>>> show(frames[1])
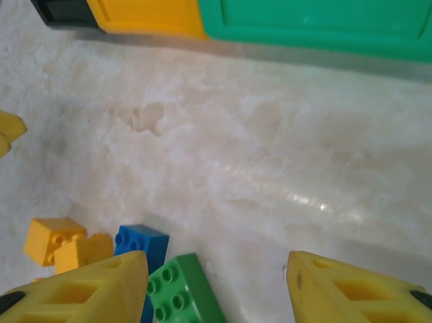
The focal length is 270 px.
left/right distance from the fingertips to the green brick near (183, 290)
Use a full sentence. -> To be in line with the green brick near (183, 290), the fingertips should slide 1.9 cm to the left.
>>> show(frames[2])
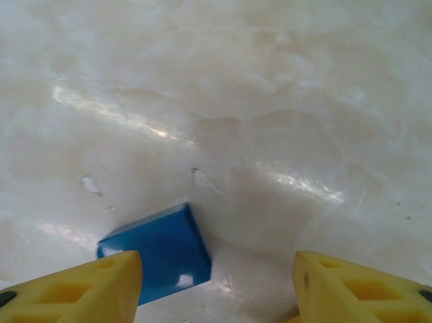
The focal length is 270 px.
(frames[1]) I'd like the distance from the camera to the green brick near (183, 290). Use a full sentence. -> The distance between the camera and the green brick near (183, 290) comes out to 15.2 cm.
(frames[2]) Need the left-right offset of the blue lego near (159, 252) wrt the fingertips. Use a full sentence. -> The sideways correction needed to align the end effector with the blue lego near (159, 252) is 2.4 cm to the left.
